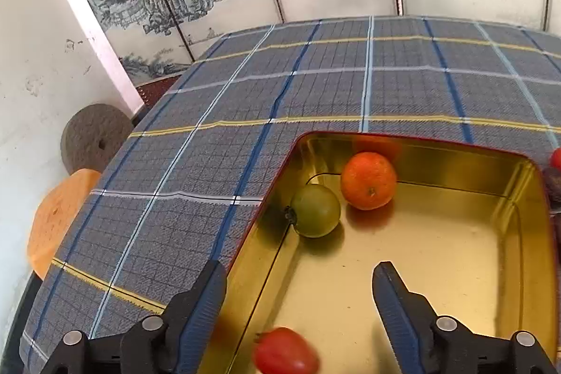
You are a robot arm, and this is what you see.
For a robot that picked up the gold-lined red tin near <528, 286>, which way would it carry it to reach the green tomato near <317, 211>, left or right in the frame?
Left

Toward which side of the frame must the blurred red tomato near <286, 354> be moved to get to the gold-lined red tin near <528, 286>? Say left or right.
Right

Hey, can you tell me if the green tomato near <317, 211> is wider than 20 millimetres? True or false?
True

